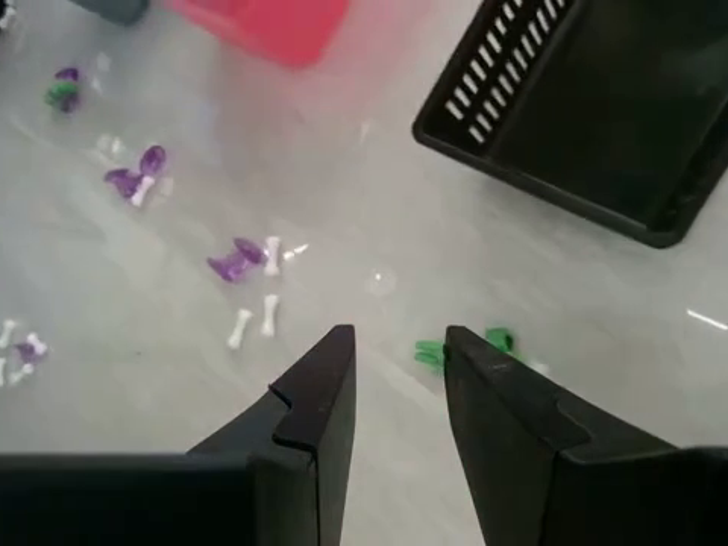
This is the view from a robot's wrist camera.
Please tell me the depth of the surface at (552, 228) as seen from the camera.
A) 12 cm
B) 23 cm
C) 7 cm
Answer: B
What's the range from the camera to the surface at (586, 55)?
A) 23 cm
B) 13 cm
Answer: A
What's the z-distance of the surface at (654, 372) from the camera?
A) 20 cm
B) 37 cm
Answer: A
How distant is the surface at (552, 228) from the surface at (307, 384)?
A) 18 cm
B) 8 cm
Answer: A
